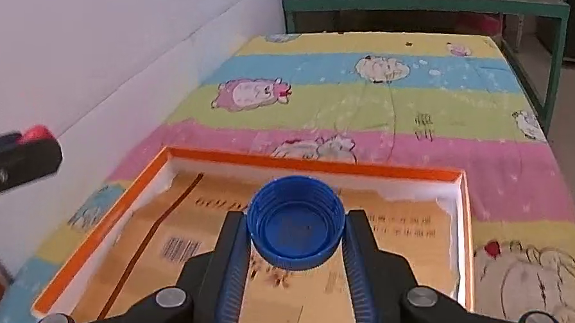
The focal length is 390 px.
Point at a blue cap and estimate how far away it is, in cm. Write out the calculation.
Position in the image: (293, 217)
Opposite edges: (295, 176), (295, 270)
Size in pixels = 270 - 176 = 94 px
Real size ≈ 3.0 cm
Distance = focal length * real size / size in pixels = 390 * 3.0 / 94 = 12.4 cm
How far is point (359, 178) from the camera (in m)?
0.356
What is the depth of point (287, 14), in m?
1.099
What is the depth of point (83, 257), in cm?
28.3
